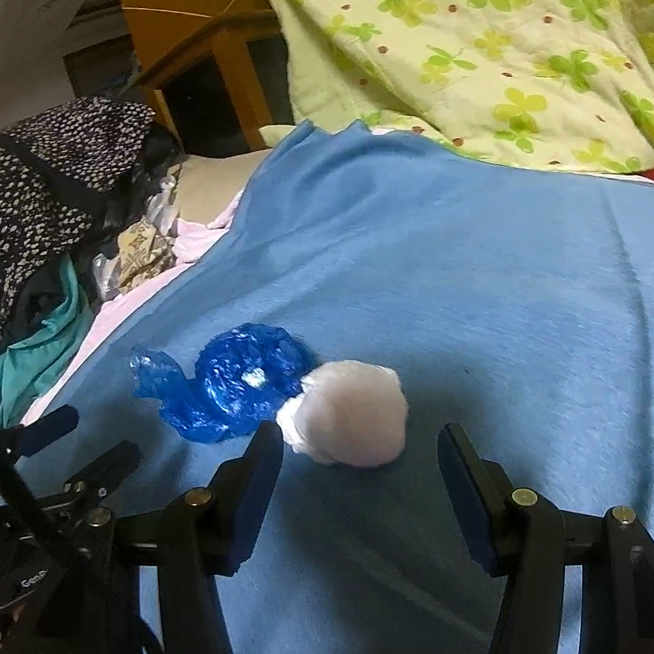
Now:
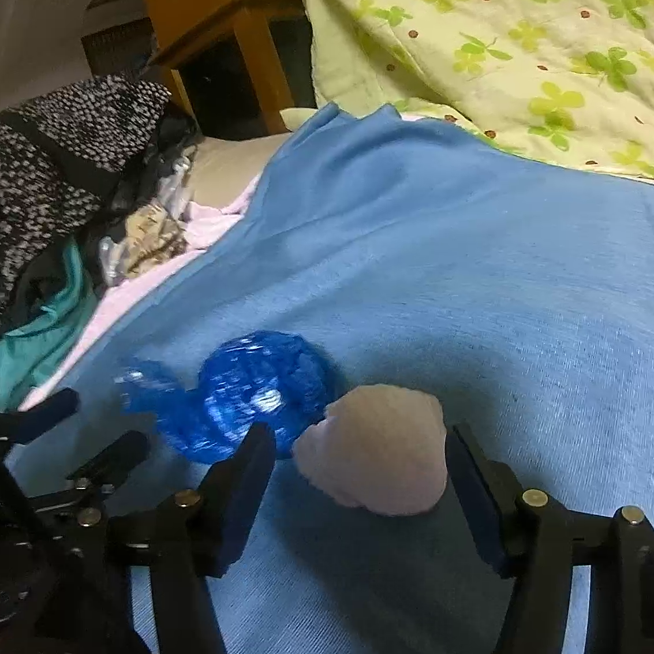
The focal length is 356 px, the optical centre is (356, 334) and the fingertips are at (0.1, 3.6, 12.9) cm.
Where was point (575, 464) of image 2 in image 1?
[520, 423]
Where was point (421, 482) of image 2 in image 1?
[385, 440]
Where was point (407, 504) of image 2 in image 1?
[375, 457]
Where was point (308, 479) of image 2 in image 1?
[290, 445]
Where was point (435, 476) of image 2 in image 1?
[396, 434]
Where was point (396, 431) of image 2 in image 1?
[361, 399]
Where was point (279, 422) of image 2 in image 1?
[264, 396]
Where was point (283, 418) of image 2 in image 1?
[267, 393]
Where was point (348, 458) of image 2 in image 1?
[322, 424]
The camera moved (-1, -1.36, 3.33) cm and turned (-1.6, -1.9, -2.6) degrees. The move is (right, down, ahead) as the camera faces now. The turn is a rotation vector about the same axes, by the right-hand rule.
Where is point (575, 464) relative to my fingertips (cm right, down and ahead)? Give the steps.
Same point in image 1: (520, 423)
Lens distortion: too large to triangulate
Depth by eye ≈ 12.8 cm
Right of the camera ≈ 9.7 cm
Down from the camera ≈ 5.8 cm
From the fingertips = (right, down, depth) - fingertips = (9.7, 5.8, 12.8) - (0.1, 3.6, 12.9) = (9.6, 2.2, -0.1) cm
Between the fingers? no
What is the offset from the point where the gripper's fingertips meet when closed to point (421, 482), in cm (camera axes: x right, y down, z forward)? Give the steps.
Same point in image 1: (385, 440)
Lens distortion: too large to triangulate
Depth by eye ≈ 12.6 cm
Right of the camera ≈ 2.5 cm
Down from the camera ≈ 5.7 cm
From the fingertips = (right, down, depth) - fingertips = (2.5, 5.7, 12.6) - (0.1, 3.6, 12.9) = (2.4, 2.1, -0.3) cm
Between the fingers? no
